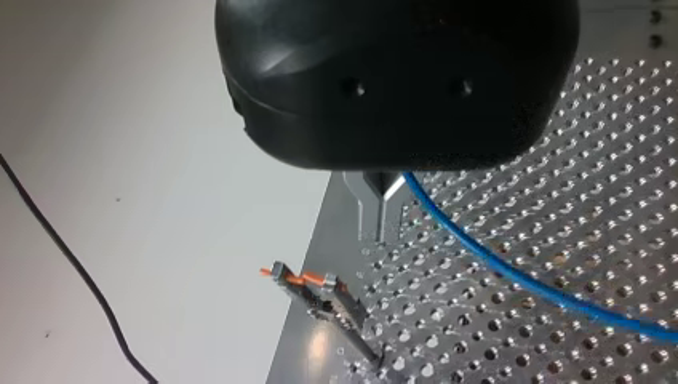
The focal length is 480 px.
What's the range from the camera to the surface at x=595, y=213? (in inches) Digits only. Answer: 14.2
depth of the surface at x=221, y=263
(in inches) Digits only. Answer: 44.3
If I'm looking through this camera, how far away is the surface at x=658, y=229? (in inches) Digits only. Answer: 13.6
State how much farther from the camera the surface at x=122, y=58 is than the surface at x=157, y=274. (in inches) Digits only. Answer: 17.0
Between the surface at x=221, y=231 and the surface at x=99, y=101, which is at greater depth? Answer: surface at x=99, y=101
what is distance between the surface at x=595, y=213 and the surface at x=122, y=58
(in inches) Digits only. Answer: 63.3
